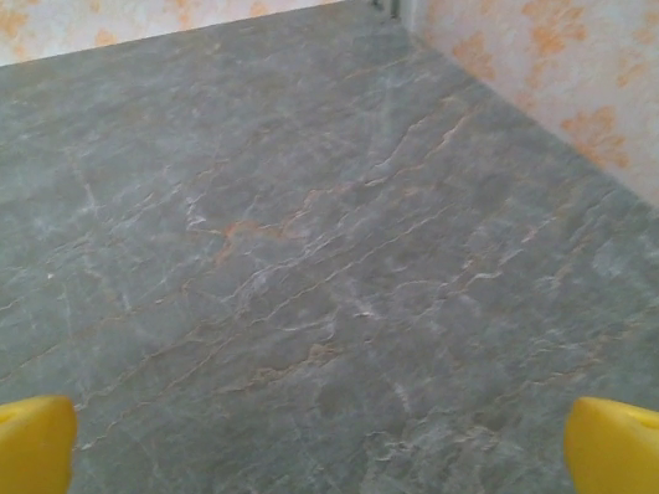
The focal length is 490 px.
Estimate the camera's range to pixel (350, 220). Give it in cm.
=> Roughly 25.1 cm from the viewpoint.
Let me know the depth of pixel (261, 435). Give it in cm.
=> I'd say 17.4 cm.
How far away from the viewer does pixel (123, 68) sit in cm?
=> Estimated at 37.1 cm.
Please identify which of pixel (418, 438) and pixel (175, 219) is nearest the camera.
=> Closer: pixel (418, 438)
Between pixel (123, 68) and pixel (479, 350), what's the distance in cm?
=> Around 33.4 cm, point to point.
